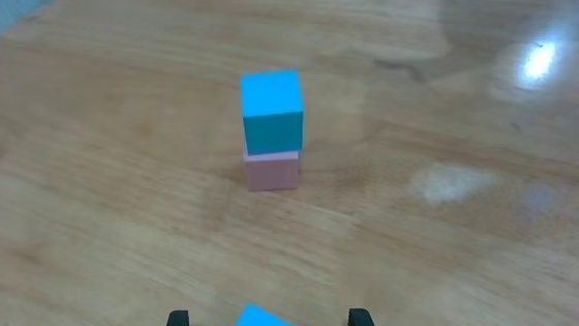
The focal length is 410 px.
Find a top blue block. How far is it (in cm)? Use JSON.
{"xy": [267, 92], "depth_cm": 20.5}
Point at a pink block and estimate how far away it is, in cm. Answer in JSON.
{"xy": [270, 172], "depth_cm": 23.0}
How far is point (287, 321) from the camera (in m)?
0.20
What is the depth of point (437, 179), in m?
0.24
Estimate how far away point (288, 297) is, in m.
0.21
